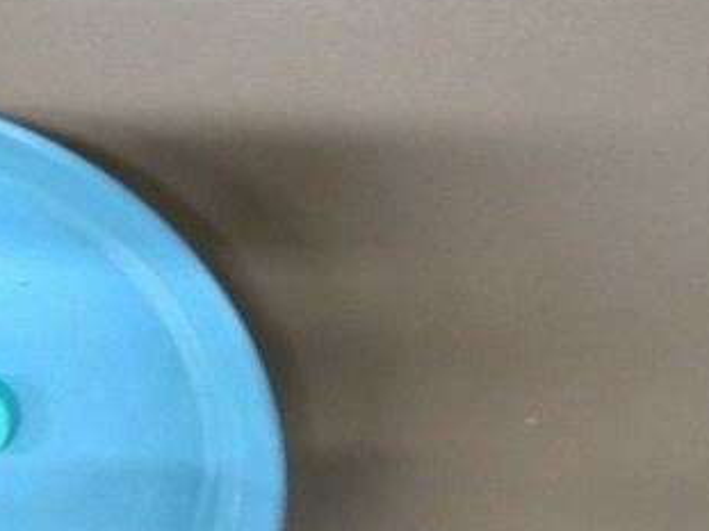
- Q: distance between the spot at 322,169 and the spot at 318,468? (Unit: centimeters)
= 8.6
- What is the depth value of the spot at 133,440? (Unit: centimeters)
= 23.7
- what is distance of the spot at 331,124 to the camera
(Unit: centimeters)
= 22.5
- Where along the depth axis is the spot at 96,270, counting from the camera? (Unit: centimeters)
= 22.2
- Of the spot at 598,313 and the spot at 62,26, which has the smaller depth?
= spot at 62,26
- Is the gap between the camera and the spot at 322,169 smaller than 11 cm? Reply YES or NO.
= NO
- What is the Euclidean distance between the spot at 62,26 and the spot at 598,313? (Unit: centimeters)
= 15.8
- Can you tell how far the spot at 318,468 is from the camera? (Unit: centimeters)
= 25.1
